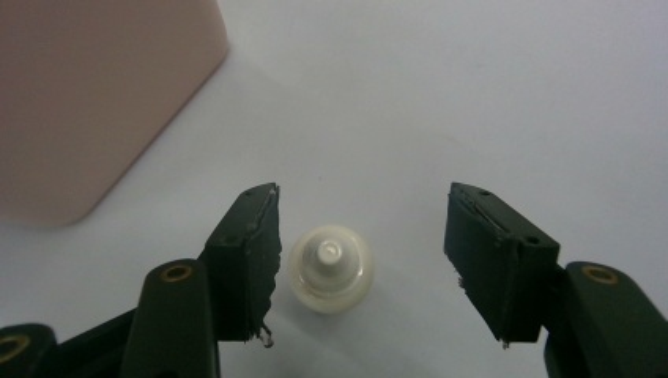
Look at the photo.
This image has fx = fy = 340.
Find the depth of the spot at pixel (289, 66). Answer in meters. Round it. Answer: about 0.21 meters
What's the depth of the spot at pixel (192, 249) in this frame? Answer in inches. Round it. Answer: about 7 inches
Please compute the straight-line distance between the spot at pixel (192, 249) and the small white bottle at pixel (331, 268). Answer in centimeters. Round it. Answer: about 7 centimeters
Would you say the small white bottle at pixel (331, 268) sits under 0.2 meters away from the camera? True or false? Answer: true
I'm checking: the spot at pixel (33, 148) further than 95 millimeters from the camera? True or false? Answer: true
